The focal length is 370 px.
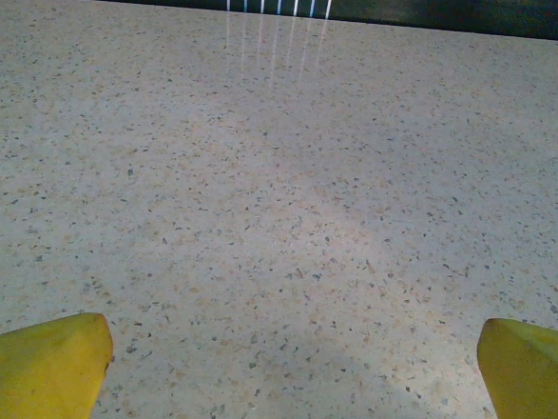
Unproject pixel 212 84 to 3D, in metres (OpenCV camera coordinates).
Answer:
(-0.054, -0.103, 0.303)

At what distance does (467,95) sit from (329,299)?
0.260m

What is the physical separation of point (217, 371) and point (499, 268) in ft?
0.552

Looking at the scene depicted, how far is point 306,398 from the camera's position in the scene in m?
0.158

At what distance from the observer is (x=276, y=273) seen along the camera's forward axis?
196 mm

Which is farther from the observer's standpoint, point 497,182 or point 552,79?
point 552,79

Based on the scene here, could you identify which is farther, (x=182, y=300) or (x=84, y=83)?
(x=84, y=83)

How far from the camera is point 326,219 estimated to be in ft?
0.732

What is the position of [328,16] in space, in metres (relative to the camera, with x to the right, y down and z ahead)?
(0.057, -0.222, 0.419)

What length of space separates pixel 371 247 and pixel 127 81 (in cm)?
22.7

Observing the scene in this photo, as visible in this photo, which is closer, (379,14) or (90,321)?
(90,321)

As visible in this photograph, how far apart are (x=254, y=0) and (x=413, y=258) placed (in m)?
0.336

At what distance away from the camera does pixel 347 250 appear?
0.210 metres

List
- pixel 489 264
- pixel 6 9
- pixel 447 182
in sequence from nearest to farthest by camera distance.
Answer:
1. pixel 489 264
2. pixel 447 182
3. pixel 6 9

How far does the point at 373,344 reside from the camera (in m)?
0.176

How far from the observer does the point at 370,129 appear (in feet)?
0.936

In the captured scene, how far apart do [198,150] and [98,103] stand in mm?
89

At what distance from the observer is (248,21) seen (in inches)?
15.15

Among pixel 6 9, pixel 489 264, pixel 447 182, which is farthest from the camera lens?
pixel 6 9

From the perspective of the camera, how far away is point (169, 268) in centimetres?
19.1

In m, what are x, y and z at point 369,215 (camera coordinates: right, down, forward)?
(0.056, 0.004, 0.228)

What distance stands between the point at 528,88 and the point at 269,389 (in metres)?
0.383

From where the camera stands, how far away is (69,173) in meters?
0.225
